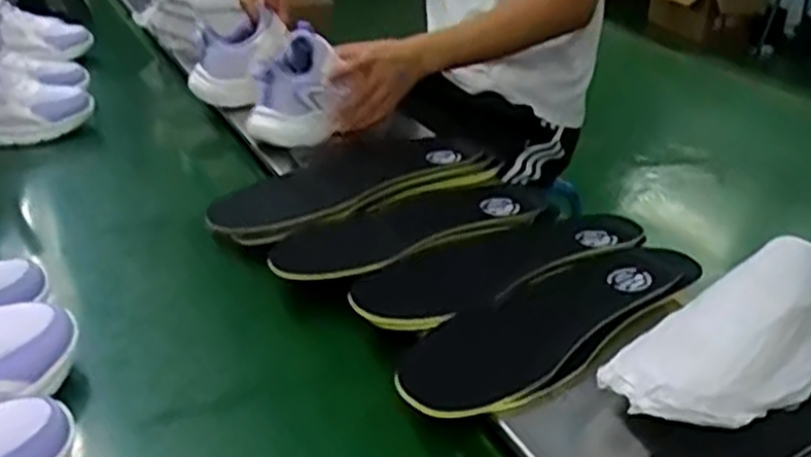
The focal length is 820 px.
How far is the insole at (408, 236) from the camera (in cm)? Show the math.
Opposite edges: (271, 269), (538, 191)
Physical size ~ 28.3 cm
Apparent size = sqrt((538 - 271)**2 + (269 - 191)**2) = 278 px
Depth = focal length * physical size / apparent size = 820 * 28.3 / 278 = 83.5 cm
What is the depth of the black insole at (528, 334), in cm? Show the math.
Opposite edges: (400, 397), (701, 270)
Physical size ~ 27.9 cm
Apparent size = sqrt((701 - 400)**2 + (397 - 270)**2) = 327 px
Depth = focal length * physical size / apparent size = 820 * 27.9 / 327 = 70.0 cm
